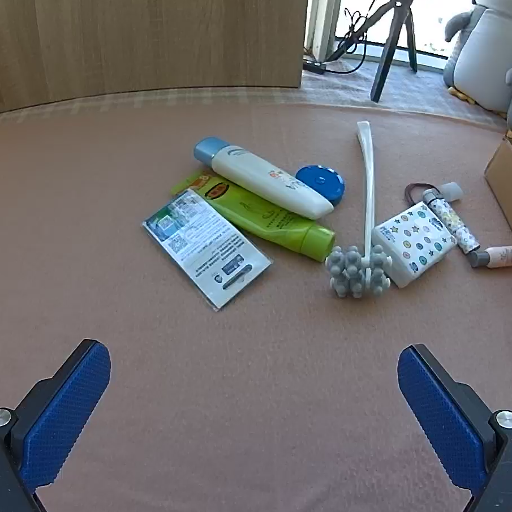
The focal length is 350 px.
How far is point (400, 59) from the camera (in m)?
0.55
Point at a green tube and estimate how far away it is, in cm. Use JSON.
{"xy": [263, 216], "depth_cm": 30.0}
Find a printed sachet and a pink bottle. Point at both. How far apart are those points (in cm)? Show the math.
Printed sachet: at (206, 246), depth ≈ 28.0 cm
Pink bottle: at (500, 256), depth ≈ 28.0 cm
Gap in the image plane ≈ 28.1 cm
Depth gap = 28.0 − 28.0 = 0.0 cm
Total distance = √(gap in the image plane² + depth gap²) = √(28.1² + 0.0²) = 28.1 cm
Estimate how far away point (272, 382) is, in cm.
22.7
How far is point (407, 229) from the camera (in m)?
0.28
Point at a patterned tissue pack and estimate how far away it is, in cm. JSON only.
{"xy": [414, 241], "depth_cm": 27.0}
